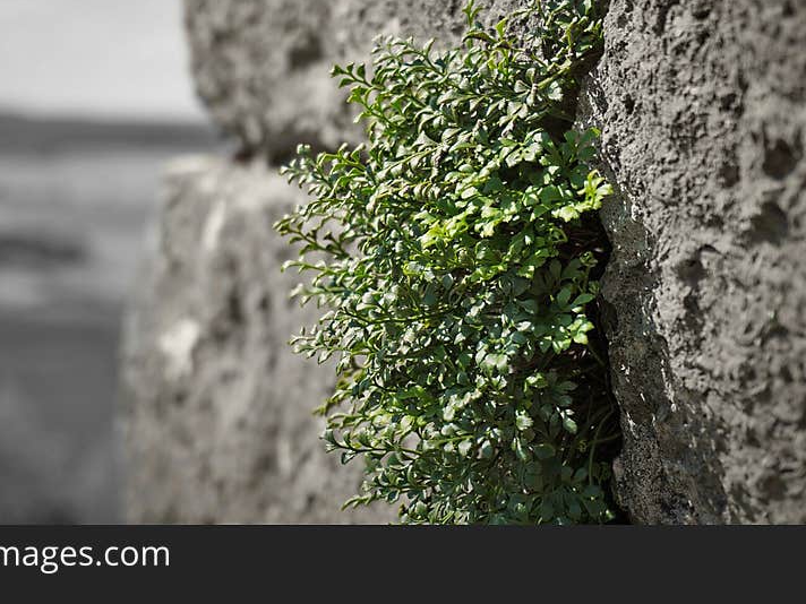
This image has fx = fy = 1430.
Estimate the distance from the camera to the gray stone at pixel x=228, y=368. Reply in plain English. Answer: In camera coordinates, the gray stone at pixel x=228, y=368 has a depth of 51.9 centimetres.
